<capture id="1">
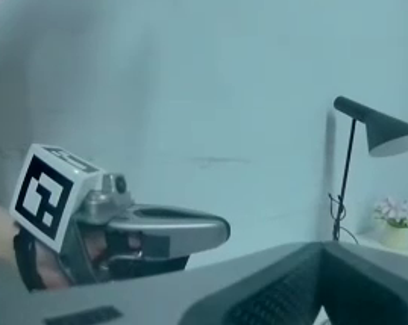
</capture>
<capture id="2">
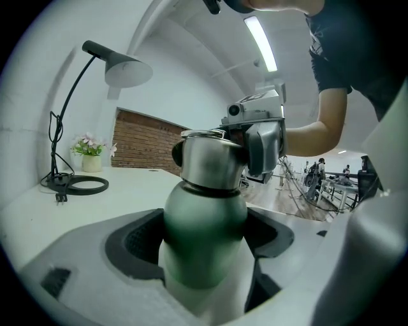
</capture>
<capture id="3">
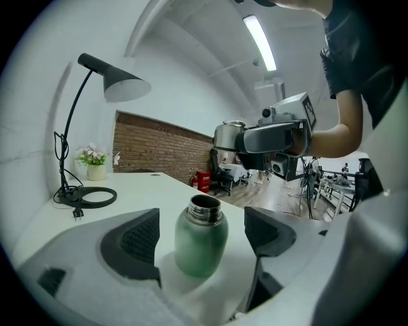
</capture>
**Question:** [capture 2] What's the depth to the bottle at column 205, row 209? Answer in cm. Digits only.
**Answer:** 6.8

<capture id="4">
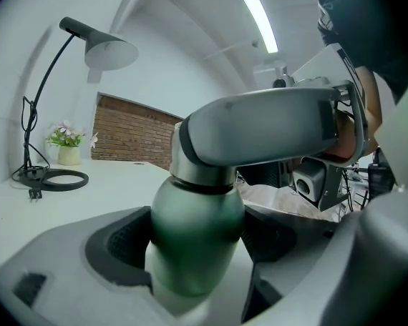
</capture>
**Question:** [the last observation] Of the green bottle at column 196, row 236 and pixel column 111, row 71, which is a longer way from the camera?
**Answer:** pixel column 111, row 71

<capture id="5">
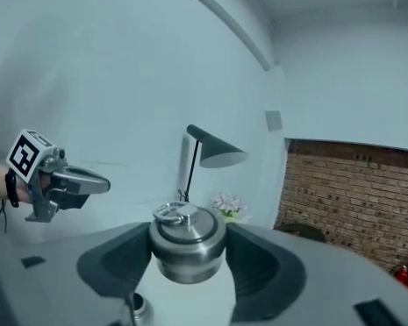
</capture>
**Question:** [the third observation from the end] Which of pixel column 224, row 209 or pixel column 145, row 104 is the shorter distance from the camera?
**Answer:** pixel column 224, row 209

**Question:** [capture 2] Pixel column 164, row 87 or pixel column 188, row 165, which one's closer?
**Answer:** pixel column 188, row 165

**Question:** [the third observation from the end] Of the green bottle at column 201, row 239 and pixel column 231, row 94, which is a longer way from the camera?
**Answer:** pixel column 231, row 94

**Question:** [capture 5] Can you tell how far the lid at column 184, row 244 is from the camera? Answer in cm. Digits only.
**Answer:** 8.0

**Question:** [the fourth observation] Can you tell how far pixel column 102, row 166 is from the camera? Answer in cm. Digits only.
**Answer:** 39.2

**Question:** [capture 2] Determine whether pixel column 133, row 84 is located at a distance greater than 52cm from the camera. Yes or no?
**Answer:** No.

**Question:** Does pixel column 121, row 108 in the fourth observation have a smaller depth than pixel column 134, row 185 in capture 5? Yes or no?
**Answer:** No.

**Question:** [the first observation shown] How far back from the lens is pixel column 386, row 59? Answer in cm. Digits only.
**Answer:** 67.4

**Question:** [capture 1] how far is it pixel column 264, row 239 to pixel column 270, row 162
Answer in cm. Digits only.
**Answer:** 20.6

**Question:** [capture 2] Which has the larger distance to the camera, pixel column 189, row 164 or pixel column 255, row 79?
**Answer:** pixel column 255, row 79

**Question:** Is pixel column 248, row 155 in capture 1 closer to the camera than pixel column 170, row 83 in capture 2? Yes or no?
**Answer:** Yes.

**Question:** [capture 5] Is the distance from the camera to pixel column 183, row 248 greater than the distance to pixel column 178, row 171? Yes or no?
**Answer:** No.

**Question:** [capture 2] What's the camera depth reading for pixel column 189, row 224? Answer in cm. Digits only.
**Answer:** 6.6

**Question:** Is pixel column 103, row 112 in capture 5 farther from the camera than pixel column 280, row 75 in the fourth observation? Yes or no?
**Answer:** No.

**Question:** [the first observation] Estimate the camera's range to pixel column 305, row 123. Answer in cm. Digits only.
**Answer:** 58.6

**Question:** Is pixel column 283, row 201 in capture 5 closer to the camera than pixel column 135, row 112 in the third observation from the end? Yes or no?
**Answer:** No.

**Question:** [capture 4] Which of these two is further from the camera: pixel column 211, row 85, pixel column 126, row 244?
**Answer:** pixel column 211, row 85

